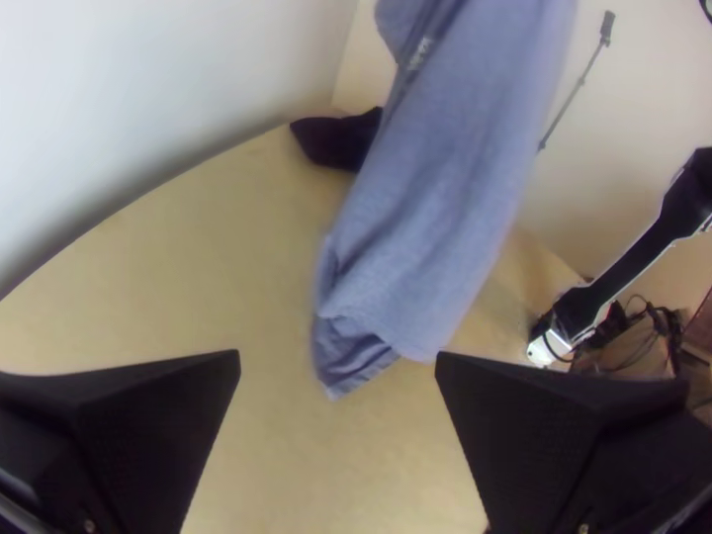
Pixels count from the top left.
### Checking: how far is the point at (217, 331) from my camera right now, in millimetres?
396 millimetres

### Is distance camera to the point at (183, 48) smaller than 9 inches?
Nope

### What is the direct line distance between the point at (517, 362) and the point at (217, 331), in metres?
0.450 metres

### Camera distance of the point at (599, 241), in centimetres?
120.7 centimetres

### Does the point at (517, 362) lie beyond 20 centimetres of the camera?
Yep

